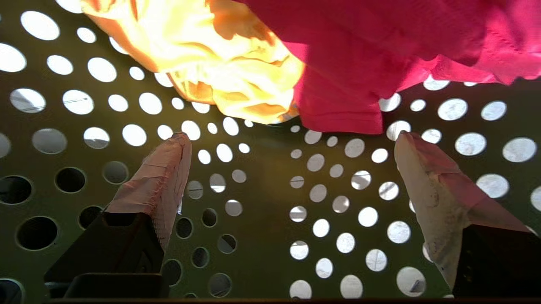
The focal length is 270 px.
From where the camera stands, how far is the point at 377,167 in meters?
0.198

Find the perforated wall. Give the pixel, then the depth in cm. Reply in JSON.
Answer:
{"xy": [262, 189], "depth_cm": 23.8}

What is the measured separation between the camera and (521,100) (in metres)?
0.154

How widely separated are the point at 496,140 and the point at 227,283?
194mm

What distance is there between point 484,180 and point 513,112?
0.043 metres

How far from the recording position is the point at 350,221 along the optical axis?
196mm

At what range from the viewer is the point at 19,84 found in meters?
0.144

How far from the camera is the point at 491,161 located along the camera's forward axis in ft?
0.505

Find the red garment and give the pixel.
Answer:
(380,50)

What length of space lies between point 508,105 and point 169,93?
227 mm

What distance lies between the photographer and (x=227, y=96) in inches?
8.76

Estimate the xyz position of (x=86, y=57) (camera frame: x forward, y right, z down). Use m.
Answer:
(0.173, -0.119, -0.060)

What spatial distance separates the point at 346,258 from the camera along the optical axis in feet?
0.618

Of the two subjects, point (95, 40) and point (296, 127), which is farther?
point (296, 127)

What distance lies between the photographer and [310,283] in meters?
0.195

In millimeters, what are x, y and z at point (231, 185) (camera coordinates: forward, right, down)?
(229, -34, 28)

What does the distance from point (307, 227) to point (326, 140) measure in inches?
2.95

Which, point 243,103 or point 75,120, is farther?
point 243,103
